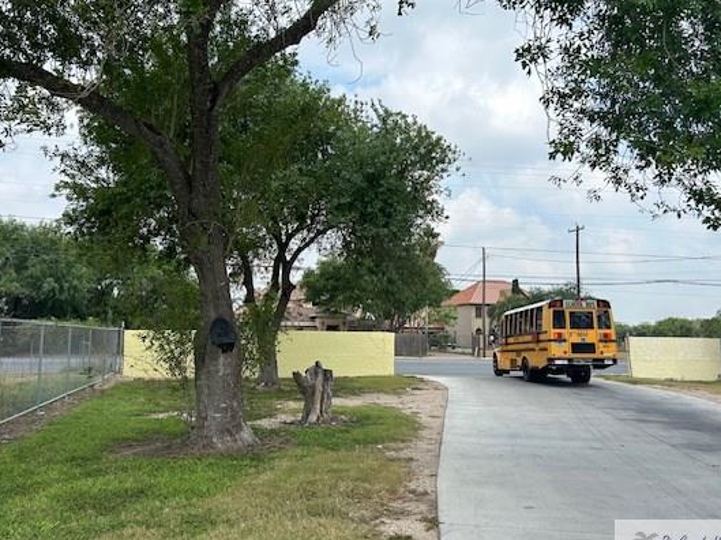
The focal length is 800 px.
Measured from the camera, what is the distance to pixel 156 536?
6087 millimetres

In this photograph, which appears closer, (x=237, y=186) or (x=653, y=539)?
(x=653, y=539)

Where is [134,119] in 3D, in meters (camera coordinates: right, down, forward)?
(-2.97, -1.98, 10.42)

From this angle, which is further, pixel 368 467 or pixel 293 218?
pixel 293 218

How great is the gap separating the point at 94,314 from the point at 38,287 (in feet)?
14.1

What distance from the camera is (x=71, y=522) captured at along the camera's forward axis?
21.6 ft

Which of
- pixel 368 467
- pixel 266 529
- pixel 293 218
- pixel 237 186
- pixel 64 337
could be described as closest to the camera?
pixel 266 529

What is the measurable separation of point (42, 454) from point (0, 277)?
141ft

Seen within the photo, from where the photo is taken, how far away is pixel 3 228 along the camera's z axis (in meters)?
52.0

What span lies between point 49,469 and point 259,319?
13.6ft

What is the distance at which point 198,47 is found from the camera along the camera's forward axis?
400 inches

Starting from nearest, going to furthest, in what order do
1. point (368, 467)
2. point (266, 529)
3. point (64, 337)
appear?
1. point (266, 529)
2. point (368, 467)
3. point (64, 337)

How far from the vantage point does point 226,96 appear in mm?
10775

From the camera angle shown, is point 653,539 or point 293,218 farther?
point 293,218

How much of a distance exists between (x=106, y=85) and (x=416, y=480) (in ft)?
22.2

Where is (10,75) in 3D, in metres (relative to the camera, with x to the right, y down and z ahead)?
(-4.40, -2.44, 9.94)

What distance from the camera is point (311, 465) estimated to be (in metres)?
9.32

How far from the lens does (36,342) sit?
15.1 meters

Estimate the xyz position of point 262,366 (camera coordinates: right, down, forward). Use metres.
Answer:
(-1.57, 1.54, 12.77)

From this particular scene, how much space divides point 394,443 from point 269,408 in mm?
5456

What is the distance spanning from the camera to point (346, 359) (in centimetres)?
3088

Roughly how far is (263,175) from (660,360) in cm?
2510

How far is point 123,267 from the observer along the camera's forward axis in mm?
15398
